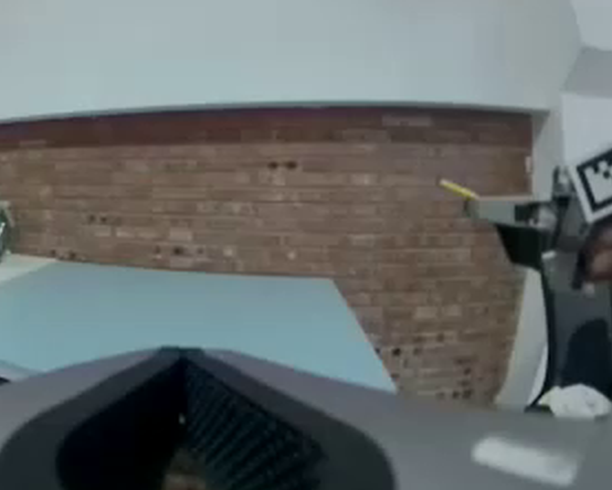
[request] i need the depth for the point at 191,210
Reply in plain English.
[reply] Roughly 1.2m.
[request] farther from camera: the point at 62,166 or the point at 478,155? Reply in plain English.
[reply] That's the point at 478,155.
[request] Which is nearer to us in this shot, the point at 47,413 or the point at 175,219? Reply in plain English.
[reply] The point at 47,413 is nearer.
[request] Need depth of the point at 405,316 from the camera. Reply in plain English.
[reply] Maybe 1.5m.
